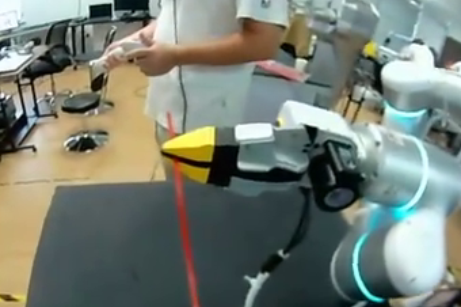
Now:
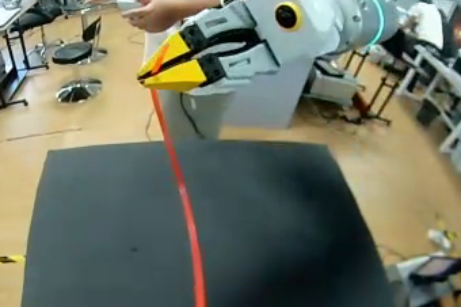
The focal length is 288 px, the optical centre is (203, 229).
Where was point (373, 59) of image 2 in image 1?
[368, 105]
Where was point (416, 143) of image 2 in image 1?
hidden
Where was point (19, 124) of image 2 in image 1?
[28, 168]
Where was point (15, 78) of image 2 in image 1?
[25, 124]
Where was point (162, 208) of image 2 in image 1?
[164, 239]
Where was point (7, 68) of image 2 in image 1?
[17, 114]
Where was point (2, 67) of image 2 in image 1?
[12, 112]
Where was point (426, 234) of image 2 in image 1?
hidden
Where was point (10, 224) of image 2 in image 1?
[14, 264]
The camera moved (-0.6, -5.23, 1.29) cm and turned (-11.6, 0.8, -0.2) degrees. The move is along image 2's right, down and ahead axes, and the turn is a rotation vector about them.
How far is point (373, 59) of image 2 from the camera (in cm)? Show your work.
Same point in image 1: (368, 105)
Lens distortion: too large to triangulate
Depth ≈ 291.7 cm
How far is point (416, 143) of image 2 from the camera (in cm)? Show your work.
Same point in image 1: hidden, so can't triangulate
Depth ≈ 223.5 cm
